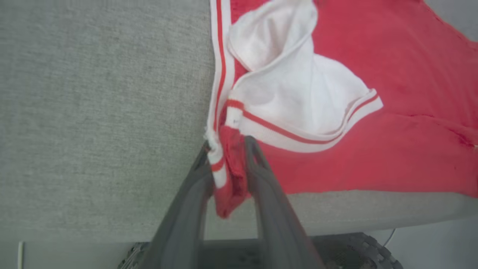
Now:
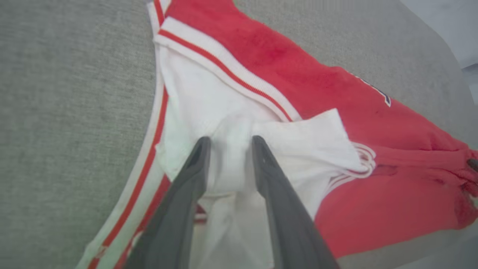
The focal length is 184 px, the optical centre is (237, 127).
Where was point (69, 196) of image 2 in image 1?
[145, 110]
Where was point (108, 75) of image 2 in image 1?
[170, 14]
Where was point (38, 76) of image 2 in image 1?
[117, 11]
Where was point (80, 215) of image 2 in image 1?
[153, 125]
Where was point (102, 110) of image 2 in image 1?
[167, 42]
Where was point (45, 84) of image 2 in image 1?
[123, 18]
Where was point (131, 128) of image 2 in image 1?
[190, 59]
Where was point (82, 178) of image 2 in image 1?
[154, 96]
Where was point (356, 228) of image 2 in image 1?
[379, 172]
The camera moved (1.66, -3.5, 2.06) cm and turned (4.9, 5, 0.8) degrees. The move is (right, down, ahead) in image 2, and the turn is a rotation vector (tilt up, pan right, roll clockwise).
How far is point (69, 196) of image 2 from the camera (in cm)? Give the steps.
Same point in image 1: (145, 110)
Lens distortion: too large to triangulate
Depth ≈ 8.8 cm
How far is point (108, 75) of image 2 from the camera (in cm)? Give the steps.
Same point in image 1: (170, 14)
Lens distortion: small
Corrected for the turn = (170, 14) rotated by (-4.9, -5, -0.8) degrees = (153, 32)
Disparity in x = 153 − 108 = 45 px
Pixels from centre = 153 − 237 = -84 px
Depth = (focal length × move right − pixels from centre × move ahead) ÷ disparity = (184 × 1.66 − (-84) × 2.06) ÷ 45 = (305.44 − (-173.04)) ÷ 45 = 478.48 ÷ 45 = 10.6 cm
